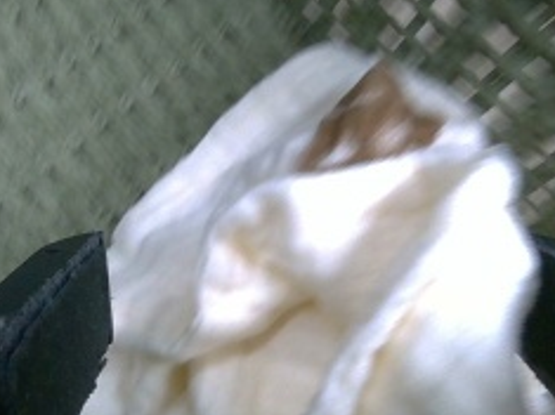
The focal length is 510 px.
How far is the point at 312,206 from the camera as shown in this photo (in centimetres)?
9.1

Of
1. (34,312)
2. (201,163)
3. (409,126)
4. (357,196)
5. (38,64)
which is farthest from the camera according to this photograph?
(38,64)

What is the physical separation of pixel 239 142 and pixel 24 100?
7.7cm

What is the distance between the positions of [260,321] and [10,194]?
0.342 ft

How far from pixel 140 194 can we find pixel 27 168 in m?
0.037

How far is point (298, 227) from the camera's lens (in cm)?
9.1

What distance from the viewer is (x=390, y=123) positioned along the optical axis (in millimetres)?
116

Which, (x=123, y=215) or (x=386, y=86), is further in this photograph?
(x=123, y=215)

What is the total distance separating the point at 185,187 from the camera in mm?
143

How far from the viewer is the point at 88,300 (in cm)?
8.5

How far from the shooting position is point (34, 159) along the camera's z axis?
160 millimetres

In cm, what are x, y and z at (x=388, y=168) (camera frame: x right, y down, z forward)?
(1.9, -0.7, 9.0)

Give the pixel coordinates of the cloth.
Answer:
(320, 288)

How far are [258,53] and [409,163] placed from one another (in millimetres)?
102

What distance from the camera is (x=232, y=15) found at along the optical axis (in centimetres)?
18.0

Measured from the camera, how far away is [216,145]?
14.6 centimetres

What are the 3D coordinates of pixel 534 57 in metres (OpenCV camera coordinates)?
(0.055, -0.032, 0.113)

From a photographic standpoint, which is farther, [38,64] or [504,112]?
[38,64]
